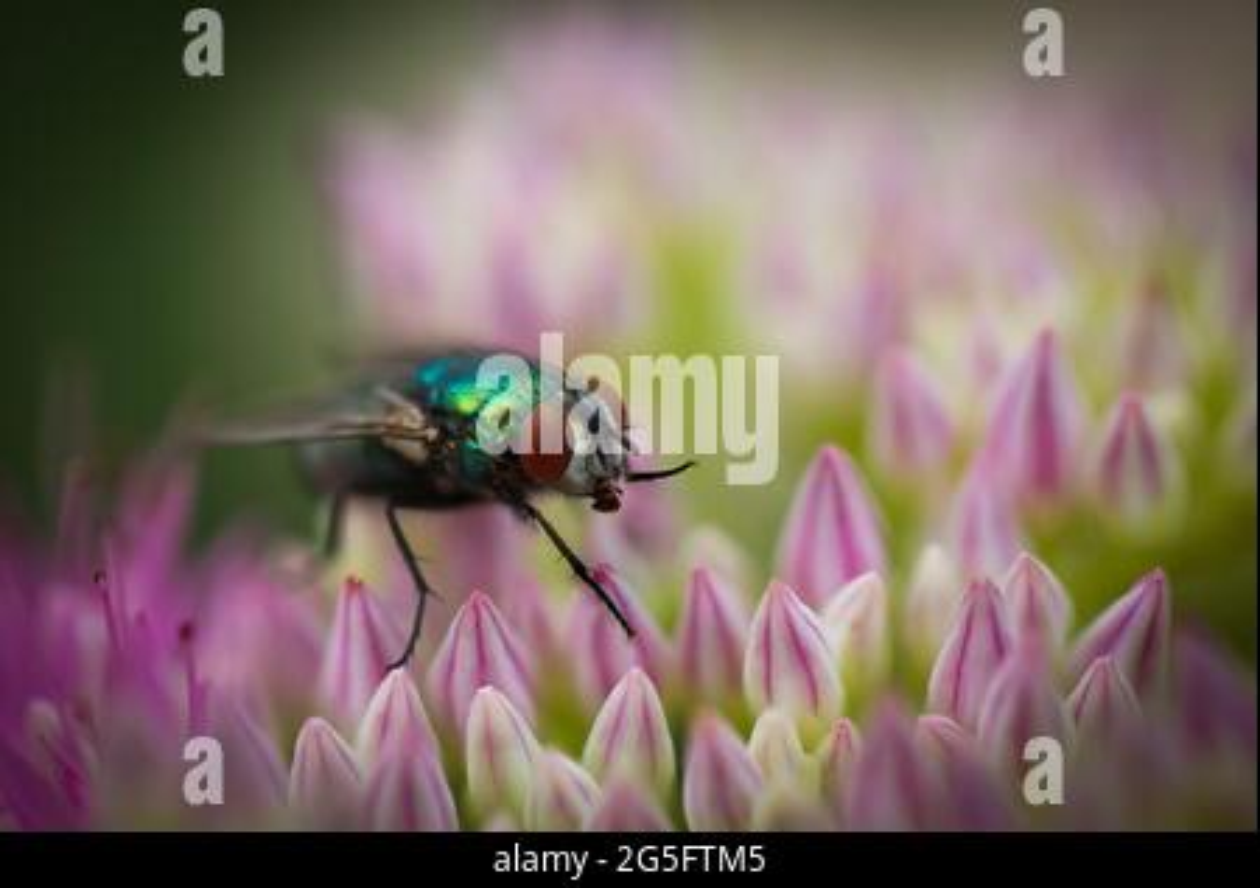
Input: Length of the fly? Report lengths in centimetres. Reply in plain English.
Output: The estimate for the length of the fly is 1.1 cm.
